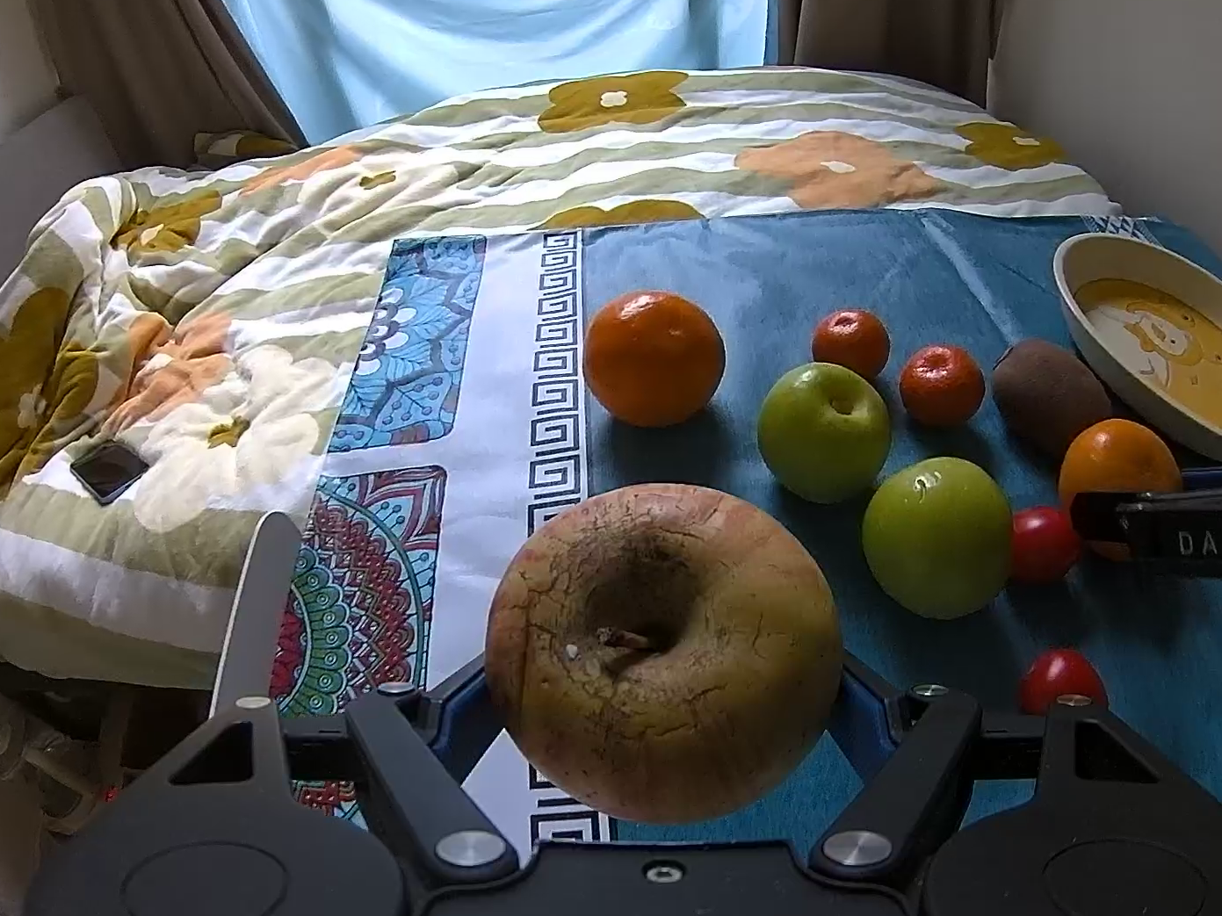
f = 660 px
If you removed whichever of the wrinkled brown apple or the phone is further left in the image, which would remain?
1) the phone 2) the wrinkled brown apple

2

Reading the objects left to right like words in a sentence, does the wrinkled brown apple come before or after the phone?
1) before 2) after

2

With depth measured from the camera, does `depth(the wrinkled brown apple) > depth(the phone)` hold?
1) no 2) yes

1

